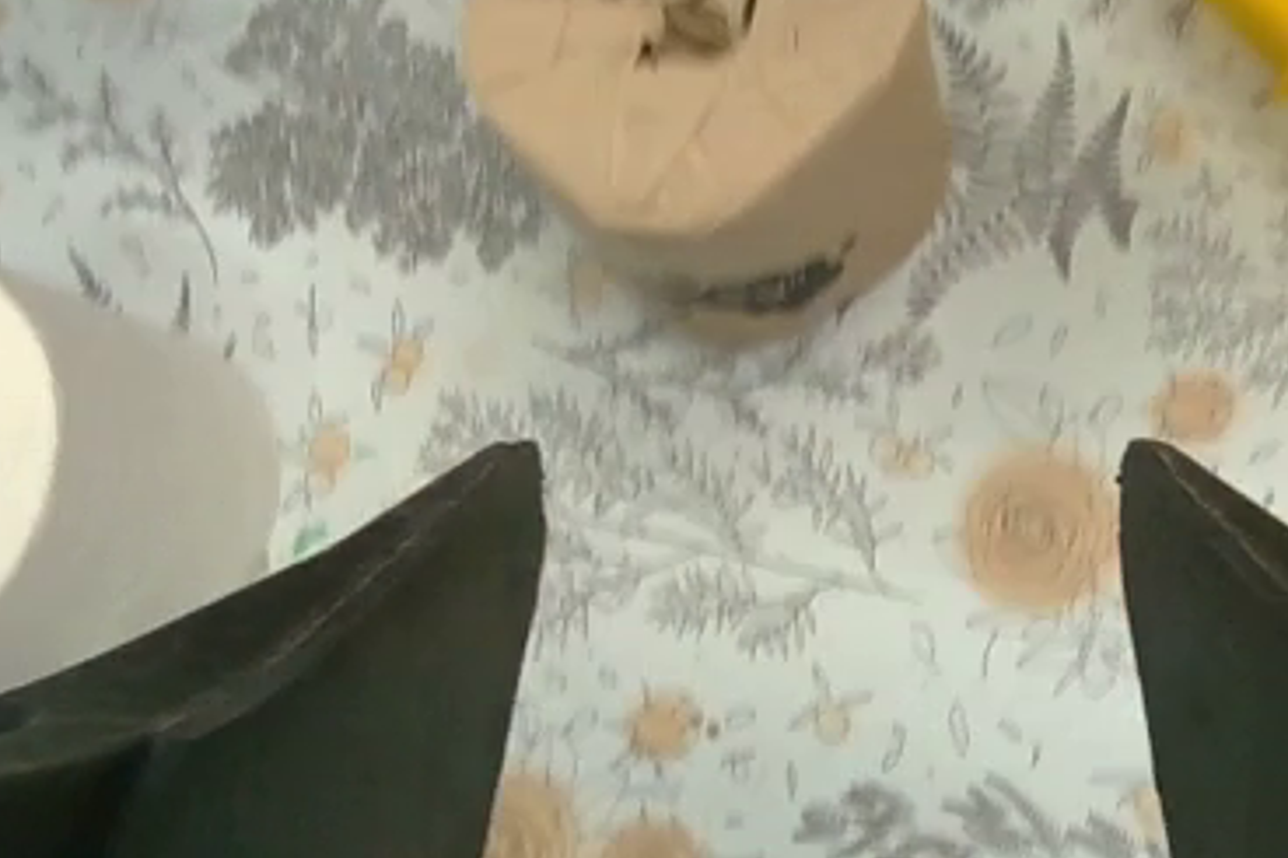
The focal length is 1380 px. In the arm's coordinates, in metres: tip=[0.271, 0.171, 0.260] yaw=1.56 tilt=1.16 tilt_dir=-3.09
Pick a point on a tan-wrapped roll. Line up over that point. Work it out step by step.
Tan-wrapped roll: pixel (694, 40)
Spot straight below the gripper: (966, 612)
Gap right in the image ≈ -0.052 m
Gap up in the image ≈ 0.120 m
Image right, in the arm's axes = (cos(yaw), sin(yaw)) = (cos(1.56), sin(1.56)) = (0.011, 1.000)
Image up, in the arm's axes = (-sin(yaw), cos(yaw)) = (-1.000, 0.011)
Move = gap right × image right + gap up × image up = -0.052 × (0.011, 1.000) + 0.120 × (-1.000, 0.011) = (-0.121, -0.051) m
New position = tip + move = (0.271, 0.171) + (-0.121, -0.051) = (0.150, 0.120) m
Length of the move = √((-0.121)² + (-0.051)²) = 0.131 m
Lined up to begin with (within 0.02 m)? 0.131 ≥ 0.02, so no
